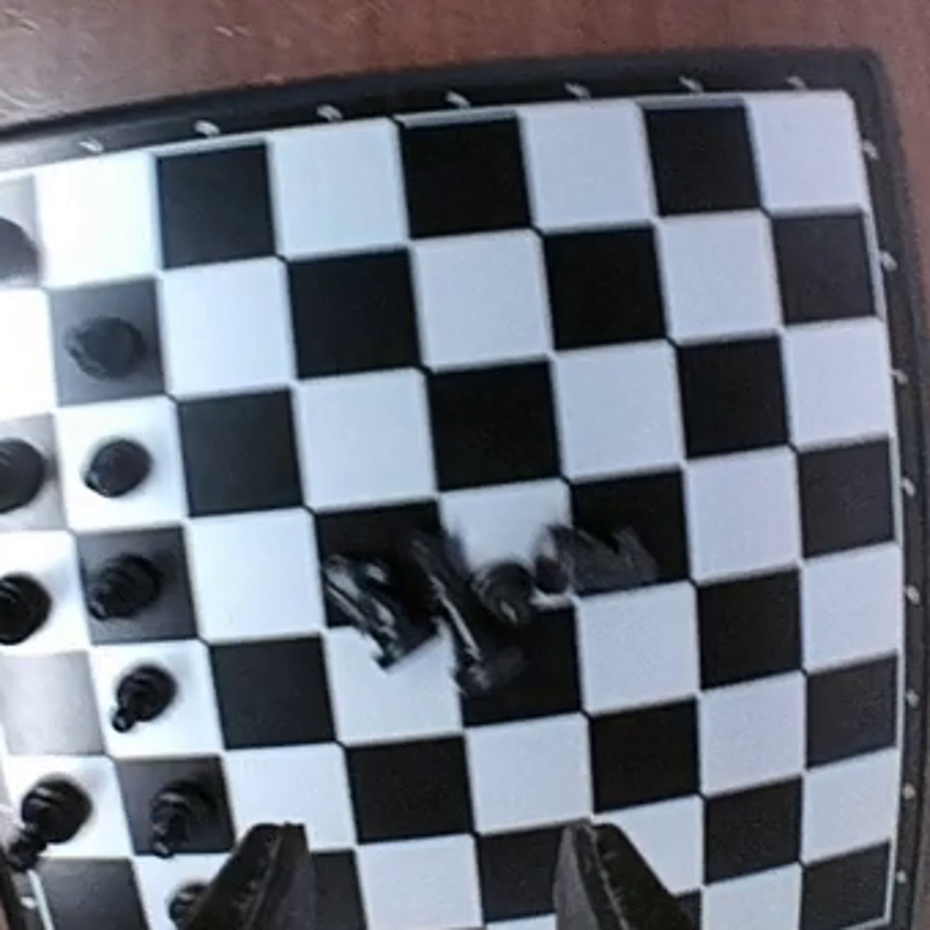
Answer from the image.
Prompt: The board at 731,332 is to the right of the end effector, true?
1) No 2) Yes
Response: 2

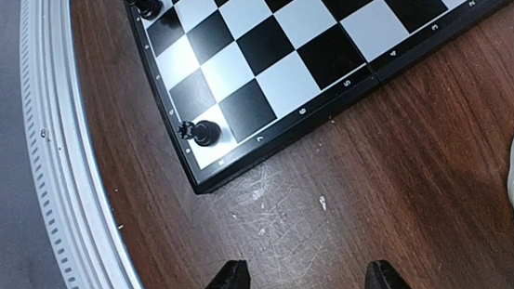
Prompt: The board at 325,28 is to the right of the end effector, true?
1) Yes 2) No
Response: 1

